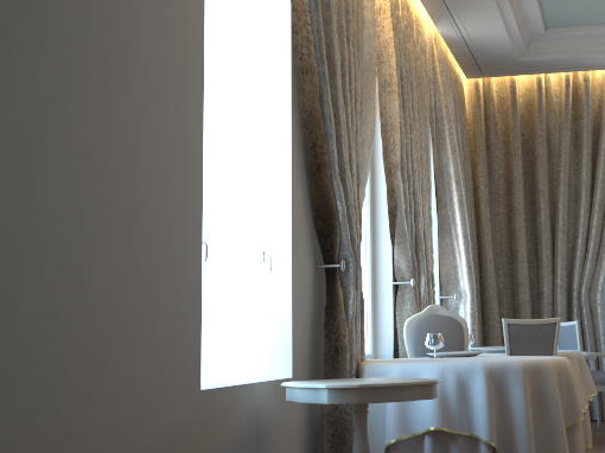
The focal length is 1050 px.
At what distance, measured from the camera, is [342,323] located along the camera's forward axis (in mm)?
6573

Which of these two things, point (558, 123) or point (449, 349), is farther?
point (558, 123)

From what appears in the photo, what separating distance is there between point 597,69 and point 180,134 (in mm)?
8436

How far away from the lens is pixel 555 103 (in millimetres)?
12390

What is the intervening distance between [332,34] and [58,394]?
11.7 feet

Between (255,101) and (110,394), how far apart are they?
277 centimetres

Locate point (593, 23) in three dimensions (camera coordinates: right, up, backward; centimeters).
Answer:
(316, 221, -1108)

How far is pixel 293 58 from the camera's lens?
6434 mm

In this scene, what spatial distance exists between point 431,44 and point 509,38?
0.88m

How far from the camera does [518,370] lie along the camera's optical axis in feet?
20.5

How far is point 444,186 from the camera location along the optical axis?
11.0 m

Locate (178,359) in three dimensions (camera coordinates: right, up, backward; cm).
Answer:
(-53, -57, -466)

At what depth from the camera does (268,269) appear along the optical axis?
20.6 feet

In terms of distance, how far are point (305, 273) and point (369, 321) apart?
8.13 ft

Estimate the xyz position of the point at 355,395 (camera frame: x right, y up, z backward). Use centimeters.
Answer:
(26, -81, -514)

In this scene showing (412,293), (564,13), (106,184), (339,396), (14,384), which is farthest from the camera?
(564,13)

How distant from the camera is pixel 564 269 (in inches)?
468

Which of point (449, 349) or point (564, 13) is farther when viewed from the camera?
point (564, 13)

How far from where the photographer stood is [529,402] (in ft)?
20.4

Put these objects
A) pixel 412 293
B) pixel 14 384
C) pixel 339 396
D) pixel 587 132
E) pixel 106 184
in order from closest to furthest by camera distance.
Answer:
pixel 14 384 → pixel 106 184 → pixel 339 396 → pixel 412 293 → pixel 587 132

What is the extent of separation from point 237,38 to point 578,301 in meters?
6.71

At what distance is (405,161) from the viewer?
347 inches

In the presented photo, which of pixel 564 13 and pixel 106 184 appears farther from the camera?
pixel 564 13
